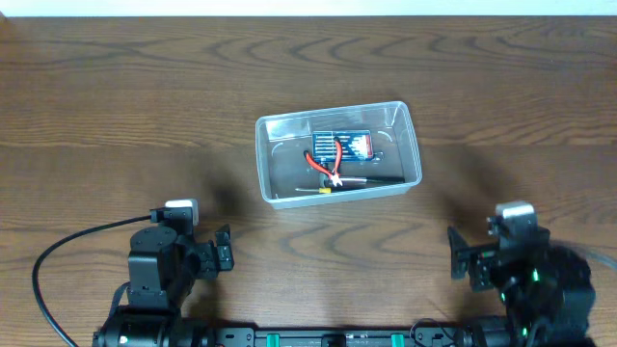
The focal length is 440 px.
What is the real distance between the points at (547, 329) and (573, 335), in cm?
3.6
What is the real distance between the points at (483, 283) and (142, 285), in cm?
46.0
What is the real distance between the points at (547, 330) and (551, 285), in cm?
5.4
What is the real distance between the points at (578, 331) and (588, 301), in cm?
5.0
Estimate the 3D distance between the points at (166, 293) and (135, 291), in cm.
3.8
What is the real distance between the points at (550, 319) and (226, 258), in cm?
44.6
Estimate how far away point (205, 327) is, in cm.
71.1
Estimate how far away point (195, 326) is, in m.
0.698
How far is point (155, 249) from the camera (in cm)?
53.3
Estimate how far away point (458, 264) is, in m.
0.628
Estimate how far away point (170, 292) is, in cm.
57.6
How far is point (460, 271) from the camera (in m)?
0.636
